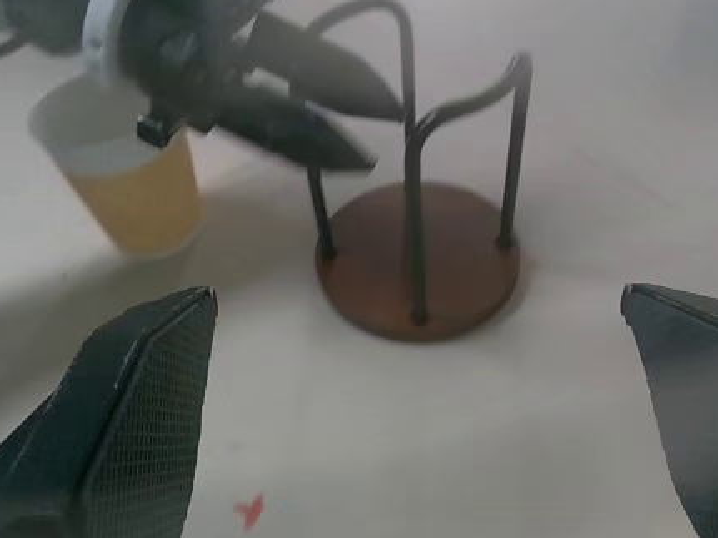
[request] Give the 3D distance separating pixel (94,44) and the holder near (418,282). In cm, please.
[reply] 16.3 cm
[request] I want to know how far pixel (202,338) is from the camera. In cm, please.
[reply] 9.6 cm
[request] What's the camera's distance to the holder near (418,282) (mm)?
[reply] 293 mm
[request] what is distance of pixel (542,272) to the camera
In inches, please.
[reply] 12.7 in
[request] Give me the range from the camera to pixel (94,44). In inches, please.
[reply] 9.5 in
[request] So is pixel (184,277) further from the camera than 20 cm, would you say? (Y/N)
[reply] Y
